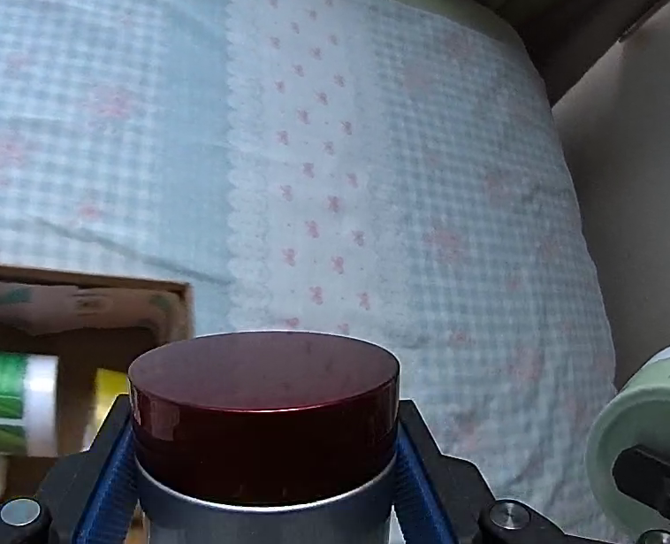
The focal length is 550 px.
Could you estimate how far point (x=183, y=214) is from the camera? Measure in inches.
17.2 in.
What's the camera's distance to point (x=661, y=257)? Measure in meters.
0.756 m.
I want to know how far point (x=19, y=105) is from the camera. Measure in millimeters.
394 mm.
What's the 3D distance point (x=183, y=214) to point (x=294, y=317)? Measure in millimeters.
128 mm.
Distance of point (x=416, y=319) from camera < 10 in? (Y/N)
N.
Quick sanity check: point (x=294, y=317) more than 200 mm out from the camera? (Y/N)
Y.
